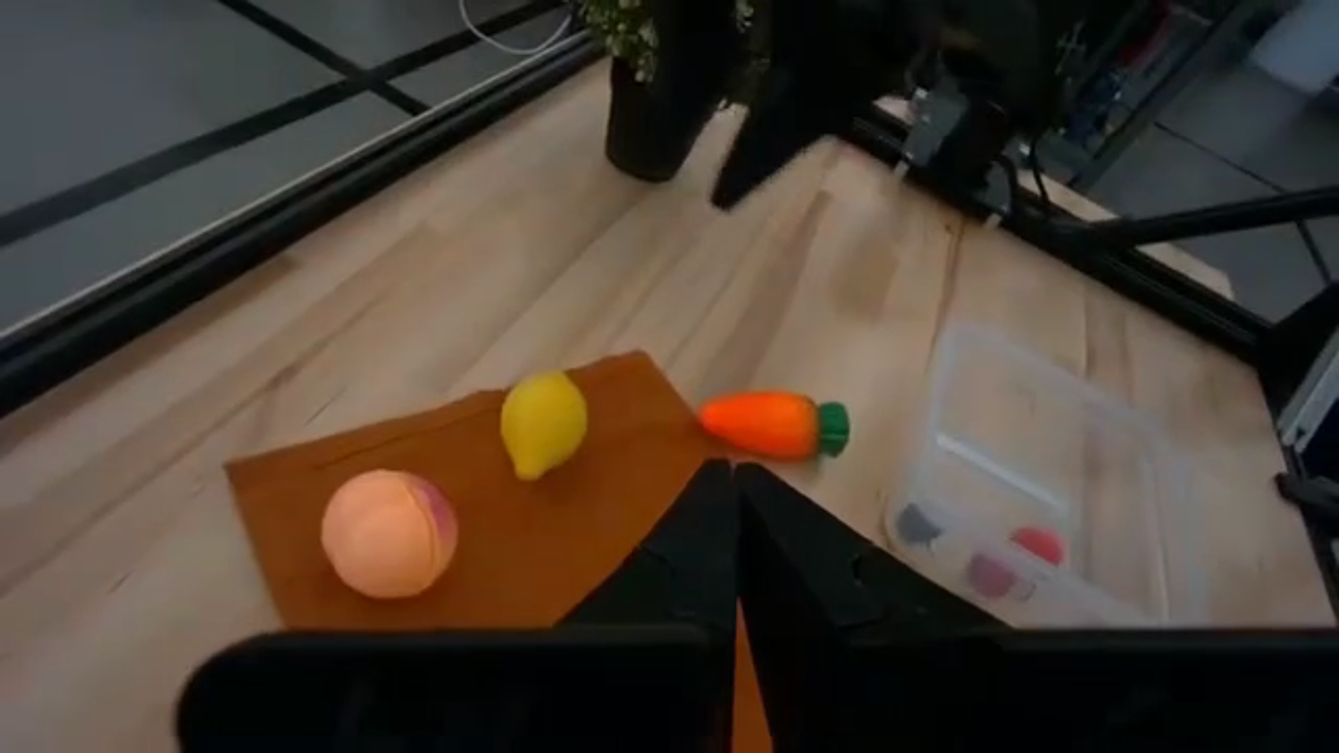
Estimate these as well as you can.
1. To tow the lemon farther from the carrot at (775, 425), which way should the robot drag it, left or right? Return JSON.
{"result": "left"}
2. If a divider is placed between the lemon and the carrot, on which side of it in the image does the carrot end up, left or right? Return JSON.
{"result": "right"}
